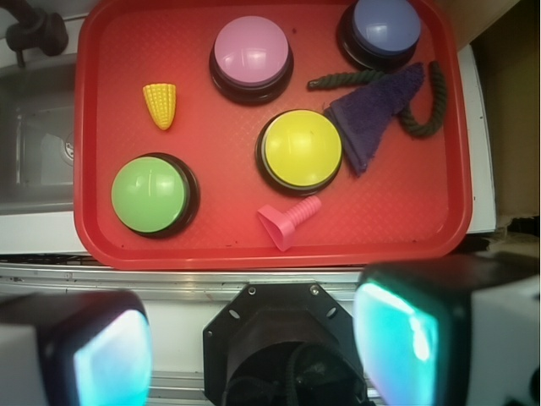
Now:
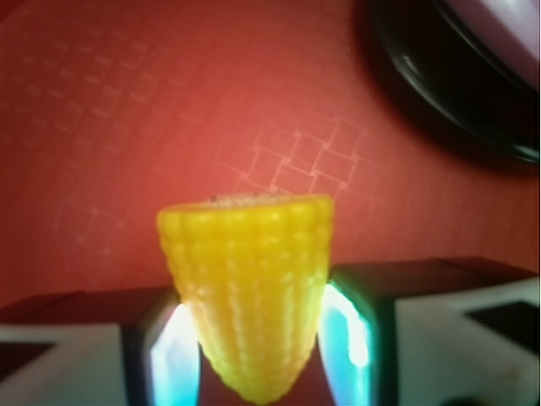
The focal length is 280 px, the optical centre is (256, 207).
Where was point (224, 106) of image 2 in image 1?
[164, 57]
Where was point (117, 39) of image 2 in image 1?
[143, 29]
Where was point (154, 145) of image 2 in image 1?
[143, 62]
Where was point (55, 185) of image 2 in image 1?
[115, 65]
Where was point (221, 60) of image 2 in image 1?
[169, 44]
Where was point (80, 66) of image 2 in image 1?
[130, 34]
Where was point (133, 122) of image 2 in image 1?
[140, 54]
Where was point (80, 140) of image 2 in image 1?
[125, 55]
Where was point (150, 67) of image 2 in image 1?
[149, 40]
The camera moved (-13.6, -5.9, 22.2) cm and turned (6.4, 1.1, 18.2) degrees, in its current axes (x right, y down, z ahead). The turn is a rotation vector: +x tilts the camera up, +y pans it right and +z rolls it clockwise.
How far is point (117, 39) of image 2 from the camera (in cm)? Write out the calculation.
Same point in image 1: (143, 29)
Lens distortion: too large to triangulate
Depth by eye ≈ 8.6 cm
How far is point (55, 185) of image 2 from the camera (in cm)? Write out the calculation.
Same point in image 1: (115, 65)
Lens distortion: too large to triangulate
Depth by eye ≈ 7.9 cm
